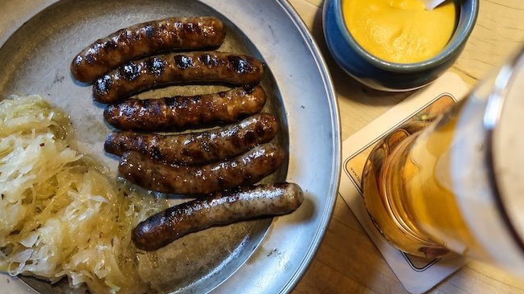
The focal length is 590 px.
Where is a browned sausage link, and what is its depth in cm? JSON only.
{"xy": [197, 141], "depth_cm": 31.3}
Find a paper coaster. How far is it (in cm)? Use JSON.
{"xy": [353, 173], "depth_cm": 31.7}
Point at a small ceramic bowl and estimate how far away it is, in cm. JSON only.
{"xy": [366, 59], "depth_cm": 27.9}
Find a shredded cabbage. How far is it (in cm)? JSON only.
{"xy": [50, 205], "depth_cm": 31.1}
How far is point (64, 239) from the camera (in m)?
0.300
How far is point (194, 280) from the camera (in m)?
0.317
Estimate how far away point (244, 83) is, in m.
0.314
